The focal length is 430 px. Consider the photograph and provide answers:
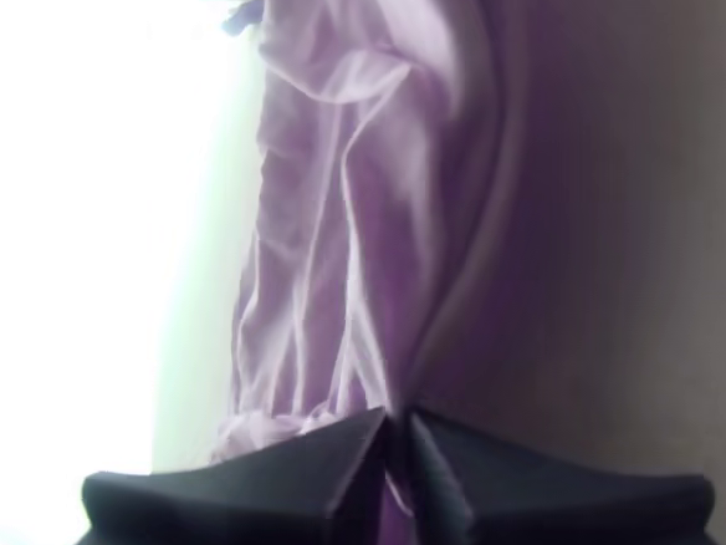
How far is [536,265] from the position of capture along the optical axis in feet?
0.43

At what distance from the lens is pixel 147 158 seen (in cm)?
66.1

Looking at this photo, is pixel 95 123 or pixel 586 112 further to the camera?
pixel 95 123

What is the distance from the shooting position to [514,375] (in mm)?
127

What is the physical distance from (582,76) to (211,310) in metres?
0.33

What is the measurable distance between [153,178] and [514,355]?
700mm

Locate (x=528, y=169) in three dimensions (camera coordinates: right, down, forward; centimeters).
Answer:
(5.7, -3.7, 13.9)

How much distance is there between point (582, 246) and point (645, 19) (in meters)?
0.10

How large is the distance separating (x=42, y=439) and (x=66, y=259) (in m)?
0.28

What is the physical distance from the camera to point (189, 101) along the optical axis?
2.363 feet

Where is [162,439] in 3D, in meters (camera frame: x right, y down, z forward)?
(-0.235, 0.187, 0.429)

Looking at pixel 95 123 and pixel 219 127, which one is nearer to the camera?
pixel 219 127

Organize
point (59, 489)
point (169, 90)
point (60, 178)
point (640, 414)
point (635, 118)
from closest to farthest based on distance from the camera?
point (640, 414) < point (635, 118) < point (59, 489) < point (60, 178) < point (169, 90)

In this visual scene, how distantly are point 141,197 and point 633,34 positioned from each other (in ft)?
2.33

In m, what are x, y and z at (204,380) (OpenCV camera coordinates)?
(-0.136, 0.089, 0.340)

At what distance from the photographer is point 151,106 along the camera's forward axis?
26.47 inches

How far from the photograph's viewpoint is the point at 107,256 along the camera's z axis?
60.0cm

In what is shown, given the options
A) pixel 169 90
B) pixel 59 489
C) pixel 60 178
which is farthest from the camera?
pixel 169 90

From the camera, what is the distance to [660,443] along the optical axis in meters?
0.09

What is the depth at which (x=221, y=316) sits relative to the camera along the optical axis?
0.33 m

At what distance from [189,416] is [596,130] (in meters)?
0.38

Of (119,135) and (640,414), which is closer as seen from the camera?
(640,414)

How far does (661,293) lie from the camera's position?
9.7 centimetres
